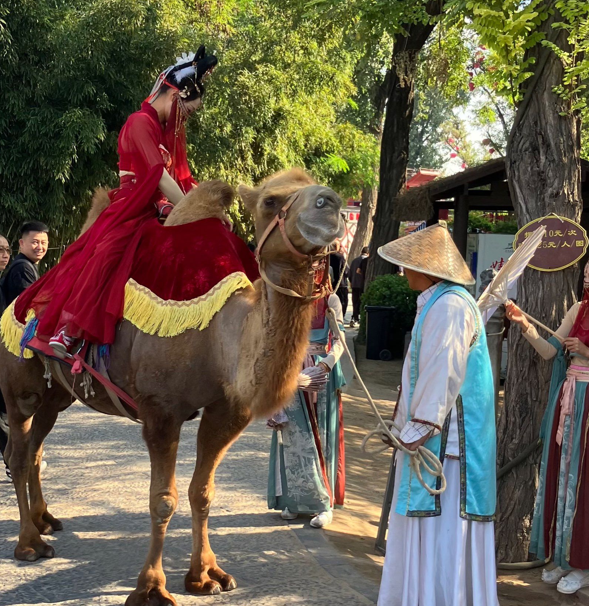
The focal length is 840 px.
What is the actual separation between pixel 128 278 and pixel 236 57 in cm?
1427

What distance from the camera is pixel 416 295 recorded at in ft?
53.2

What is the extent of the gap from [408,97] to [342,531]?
1293 centimetres

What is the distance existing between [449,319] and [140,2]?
12754 mm

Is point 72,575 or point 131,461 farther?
point 131,461

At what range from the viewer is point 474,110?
21824mm

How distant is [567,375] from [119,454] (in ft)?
14.7

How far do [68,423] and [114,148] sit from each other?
6242mm

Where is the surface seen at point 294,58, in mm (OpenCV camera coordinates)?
(2, -5415, 18884)

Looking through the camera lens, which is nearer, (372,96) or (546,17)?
(546,17)

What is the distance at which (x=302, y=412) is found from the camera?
6.20m

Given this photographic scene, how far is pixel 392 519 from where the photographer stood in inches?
168

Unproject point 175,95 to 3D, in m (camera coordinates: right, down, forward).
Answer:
(-0.70, -1.21, 4.98)

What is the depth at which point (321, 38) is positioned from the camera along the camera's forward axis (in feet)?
52.3

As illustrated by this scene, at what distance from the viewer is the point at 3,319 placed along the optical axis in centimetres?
563

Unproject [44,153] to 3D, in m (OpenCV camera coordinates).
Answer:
(-3.97, -2.37, 13.53)

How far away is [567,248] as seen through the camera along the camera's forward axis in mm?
5783

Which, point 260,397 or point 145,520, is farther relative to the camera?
point 145,520

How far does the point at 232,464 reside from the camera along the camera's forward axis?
8.13 metres

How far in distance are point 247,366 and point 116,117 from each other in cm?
1158

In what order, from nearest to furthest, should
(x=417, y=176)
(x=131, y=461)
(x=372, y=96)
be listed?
(x=131, y=461), (x=372, y=96), (x=417, y=176)

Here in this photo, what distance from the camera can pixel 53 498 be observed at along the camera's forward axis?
6.53 meters

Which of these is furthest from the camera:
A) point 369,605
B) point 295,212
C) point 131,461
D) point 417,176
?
point 417,176
